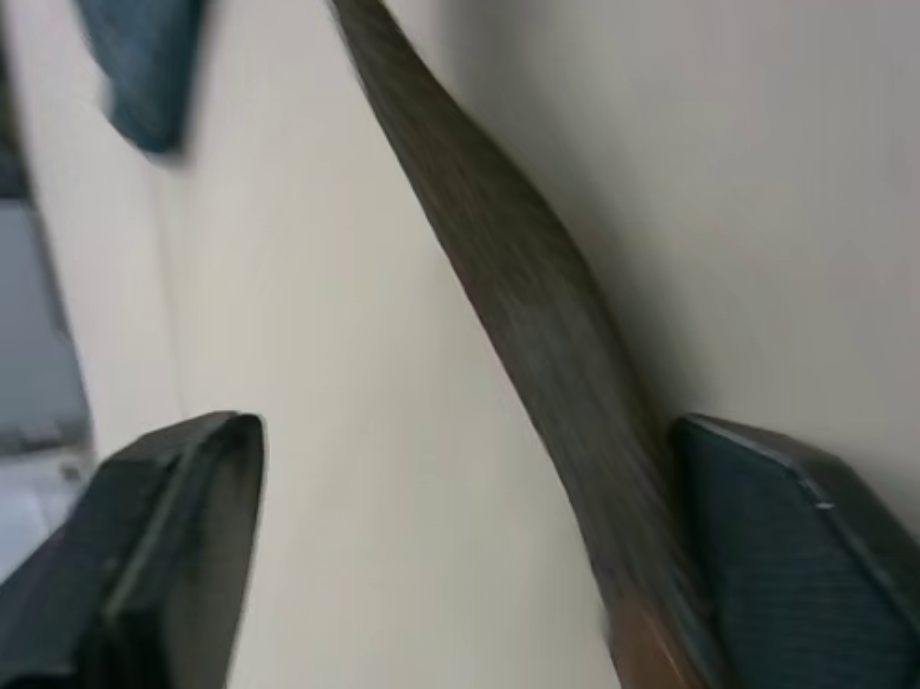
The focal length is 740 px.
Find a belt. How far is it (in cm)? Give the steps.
Position in the image: (547, 333)
Edge pixels: (516, 394), (623, 350)
Apparent span = sqrt((623 - 516)^2 + (394 - 350)^2) = 116 px
True span ≈ 1.4 cm
Depth = focal length * true span / apparent span = 740 * 1.4 / 116 = 8.9 cm
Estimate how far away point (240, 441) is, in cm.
8.2
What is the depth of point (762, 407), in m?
0.089
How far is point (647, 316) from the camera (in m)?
0.101
